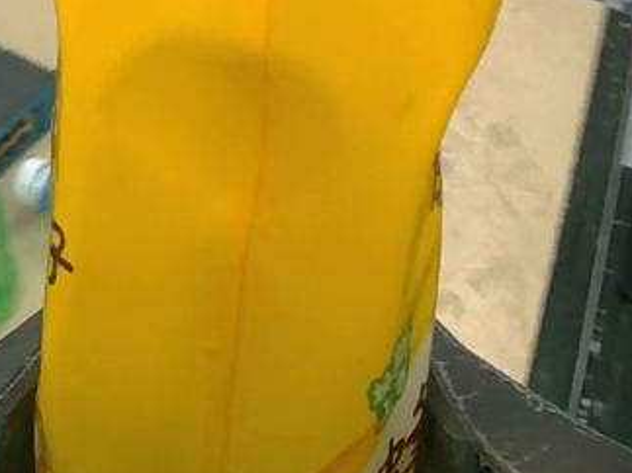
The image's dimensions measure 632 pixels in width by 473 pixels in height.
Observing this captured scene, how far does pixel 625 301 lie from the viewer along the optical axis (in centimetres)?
60.9

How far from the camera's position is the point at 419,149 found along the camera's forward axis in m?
0.07

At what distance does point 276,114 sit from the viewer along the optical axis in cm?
6.8

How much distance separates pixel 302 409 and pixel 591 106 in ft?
2.29

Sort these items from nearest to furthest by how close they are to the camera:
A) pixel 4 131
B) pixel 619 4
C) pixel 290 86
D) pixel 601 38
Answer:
pixel 290 86 → pixel 4 131 → pixel 601 38 → pixel 619 4

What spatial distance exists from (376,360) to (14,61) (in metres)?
0.56

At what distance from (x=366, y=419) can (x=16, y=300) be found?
1.604 feet

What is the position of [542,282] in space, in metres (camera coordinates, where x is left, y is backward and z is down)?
(-0.161, -0.612, 0.031)

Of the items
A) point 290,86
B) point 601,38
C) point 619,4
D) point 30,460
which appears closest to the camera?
point 290,86

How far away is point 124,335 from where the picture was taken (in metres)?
0.08

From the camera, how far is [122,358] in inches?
3.09

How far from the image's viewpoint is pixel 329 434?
0.08 metres

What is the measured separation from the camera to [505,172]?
0.66 meters

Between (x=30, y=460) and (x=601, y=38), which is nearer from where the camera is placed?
(x=30, y=460)

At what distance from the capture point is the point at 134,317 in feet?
0.25

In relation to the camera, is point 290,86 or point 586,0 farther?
point 586,0

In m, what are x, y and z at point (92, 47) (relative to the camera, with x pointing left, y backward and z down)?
(0.019, -0.071, -0.016)

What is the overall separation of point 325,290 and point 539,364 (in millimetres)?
527

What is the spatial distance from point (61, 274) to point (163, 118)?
2.1cm

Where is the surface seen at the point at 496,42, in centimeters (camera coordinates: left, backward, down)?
(-16.1, -74.8, -17.5)

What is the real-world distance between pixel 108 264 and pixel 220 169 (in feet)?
0.05

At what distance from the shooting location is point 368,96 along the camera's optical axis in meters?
0.07

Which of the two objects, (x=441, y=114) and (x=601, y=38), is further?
(x=601, y=38)
